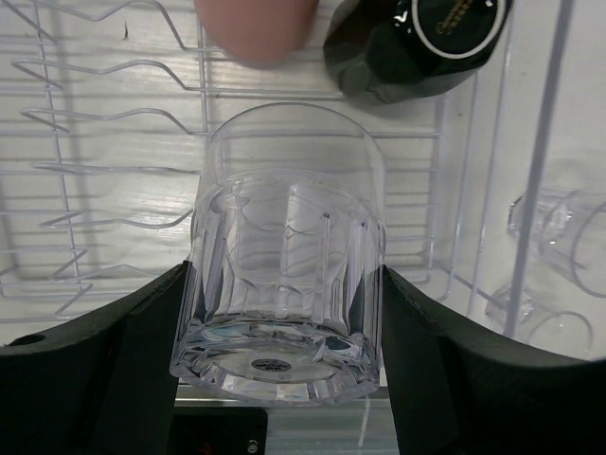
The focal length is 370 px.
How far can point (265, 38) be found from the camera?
0.222 m

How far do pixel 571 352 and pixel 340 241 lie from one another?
43.3 cm

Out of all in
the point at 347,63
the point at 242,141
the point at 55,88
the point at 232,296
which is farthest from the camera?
the point at 55,88

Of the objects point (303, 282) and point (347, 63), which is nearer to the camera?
point (303, 282)

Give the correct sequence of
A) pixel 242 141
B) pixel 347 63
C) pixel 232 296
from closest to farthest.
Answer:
pixel 232 296, pixel 242 141, pixel 347 63

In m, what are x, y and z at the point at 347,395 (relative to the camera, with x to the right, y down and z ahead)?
(0.014, 0.050, 0.112)

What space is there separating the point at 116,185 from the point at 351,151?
0.250 m

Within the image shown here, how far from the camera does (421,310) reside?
98 millimetres

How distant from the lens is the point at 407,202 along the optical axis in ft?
1.110

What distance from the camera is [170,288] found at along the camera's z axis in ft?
0.387

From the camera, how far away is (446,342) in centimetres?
7.8

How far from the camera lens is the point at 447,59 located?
179 mm

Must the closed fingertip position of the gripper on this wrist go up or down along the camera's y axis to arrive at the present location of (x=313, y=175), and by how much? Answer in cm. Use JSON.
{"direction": "up", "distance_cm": 3.5}

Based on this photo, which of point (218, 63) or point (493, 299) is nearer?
point (218, 63)

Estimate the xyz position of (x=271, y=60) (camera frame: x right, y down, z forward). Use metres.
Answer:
(-0.022, -0.125, 0.272)

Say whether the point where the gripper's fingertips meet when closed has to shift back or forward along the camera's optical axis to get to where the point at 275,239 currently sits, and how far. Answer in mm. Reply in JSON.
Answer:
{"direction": "back", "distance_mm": 40}

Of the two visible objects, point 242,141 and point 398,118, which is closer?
point 242,141

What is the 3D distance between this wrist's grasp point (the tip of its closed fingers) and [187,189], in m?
0.195

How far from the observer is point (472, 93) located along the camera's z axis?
317 millimetres

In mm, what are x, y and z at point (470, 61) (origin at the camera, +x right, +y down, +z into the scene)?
(83, -83, 181)

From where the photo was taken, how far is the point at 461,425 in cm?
6.9

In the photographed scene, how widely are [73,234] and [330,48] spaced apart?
0.849 ft

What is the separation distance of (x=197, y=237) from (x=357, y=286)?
5.2 cm

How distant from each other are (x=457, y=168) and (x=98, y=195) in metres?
0.314

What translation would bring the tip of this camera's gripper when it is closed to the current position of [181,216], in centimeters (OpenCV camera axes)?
(-9.8, -2.9, 17.0)

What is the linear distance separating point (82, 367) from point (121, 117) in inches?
10.54

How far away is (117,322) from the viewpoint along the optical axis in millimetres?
87
